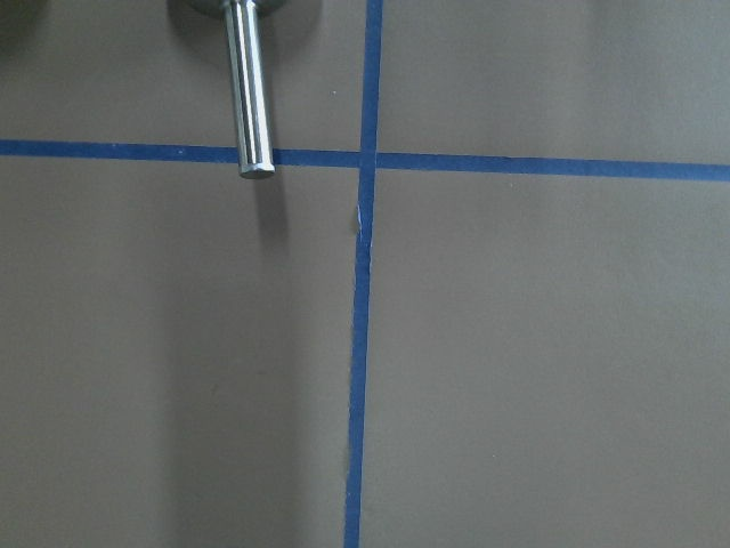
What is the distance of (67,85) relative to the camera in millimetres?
334

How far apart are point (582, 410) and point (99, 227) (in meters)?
0.332

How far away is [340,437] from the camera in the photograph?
343 millimetres

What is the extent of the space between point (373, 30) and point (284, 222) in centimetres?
13.2

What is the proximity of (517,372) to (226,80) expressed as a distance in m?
0.262

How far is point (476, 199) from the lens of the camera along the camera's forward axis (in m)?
0.334

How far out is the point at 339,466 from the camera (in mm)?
344

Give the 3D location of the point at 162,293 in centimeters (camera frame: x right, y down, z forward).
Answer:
(-13.2, 1.4, 34.1)

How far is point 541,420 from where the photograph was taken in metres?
0.340

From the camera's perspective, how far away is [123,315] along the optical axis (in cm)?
34.2

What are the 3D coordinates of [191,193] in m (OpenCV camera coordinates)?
(-0.112, -0.050, 0.337)

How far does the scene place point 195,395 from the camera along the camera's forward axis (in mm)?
344

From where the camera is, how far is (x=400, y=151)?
0.333m

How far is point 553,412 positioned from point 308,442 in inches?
6.29

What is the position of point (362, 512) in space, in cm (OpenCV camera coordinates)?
(-0.3, 15.7, 34.6)

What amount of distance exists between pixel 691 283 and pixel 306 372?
0.252 m

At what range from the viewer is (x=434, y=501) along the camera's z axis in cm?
34.4

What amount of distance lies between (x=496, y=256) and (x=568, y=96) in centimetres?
10.9
